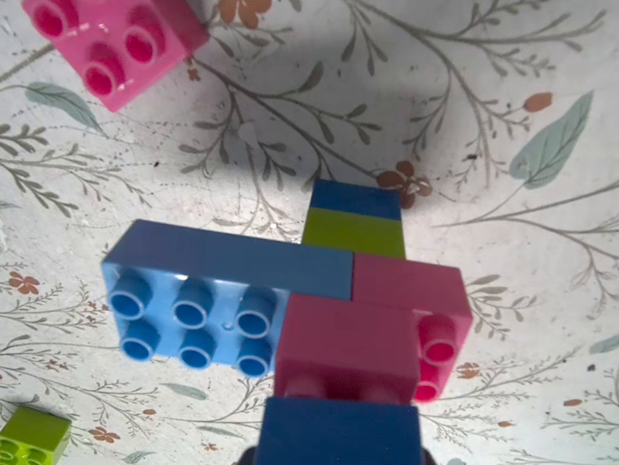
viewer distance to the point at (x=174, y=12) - 11.3 centimetres
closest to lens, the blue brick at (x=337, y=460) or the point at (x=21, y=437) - The blue brick at (x=337, y=460)
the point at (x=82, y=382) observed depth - 23.8 centimetres
